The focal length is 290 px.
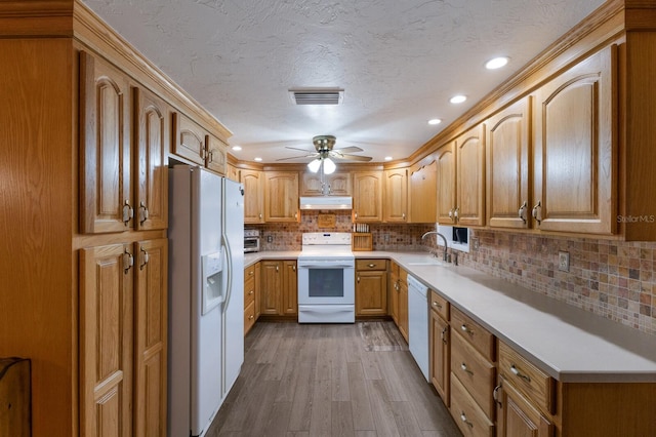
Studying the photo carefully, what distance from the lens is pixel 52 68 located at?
1.11 meters

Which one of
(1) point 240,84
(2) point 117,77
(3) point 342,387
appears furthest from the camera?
(3) point 342,387

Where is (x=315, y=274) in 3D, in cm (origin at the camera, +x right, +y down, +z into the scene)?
(-17, 73, 375)

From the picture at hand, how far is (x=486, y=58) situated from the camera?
4.82 ft

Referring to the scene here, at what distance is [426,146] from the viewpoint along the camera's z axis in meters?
3.14

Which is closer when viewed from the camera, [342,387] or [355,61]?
[355,61]

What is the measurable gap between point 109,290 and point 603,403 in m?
1.97

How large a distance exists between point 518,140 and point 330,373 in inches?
91.5

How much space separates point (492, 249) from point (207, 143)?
2.50 metres

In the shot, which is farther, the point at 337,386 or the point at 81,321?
the point at 337,386

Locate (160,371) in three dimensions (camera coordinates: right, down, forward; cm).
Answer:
(-97, 89, 168)

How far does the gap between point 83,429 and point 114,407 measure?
0.19 metres

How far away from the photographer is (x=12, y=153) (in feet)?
3.67

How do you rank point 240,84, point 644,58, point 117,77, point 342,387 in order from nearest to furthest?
point 644,58 < point 117,77 < point 240,84 < point 342,387

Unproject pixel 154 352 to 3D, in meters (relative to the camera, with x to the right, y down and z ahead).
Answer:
(-0.97, 0.75, 1.61)

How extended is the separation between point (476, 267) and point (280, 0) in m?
2.57

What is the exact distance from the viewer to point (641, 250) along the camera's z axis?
4.15 feet

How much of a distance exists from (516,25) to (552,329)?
4.39 feet

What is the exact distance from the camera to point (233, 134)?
8.95 ft

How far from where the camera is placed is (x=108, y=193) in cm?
127

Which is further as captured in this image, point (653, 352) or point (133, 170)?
point (133, 170)

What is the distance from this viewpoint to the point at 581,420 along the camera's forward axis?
39.1 inches

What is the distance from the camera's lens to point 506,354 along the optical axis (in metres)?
1.29
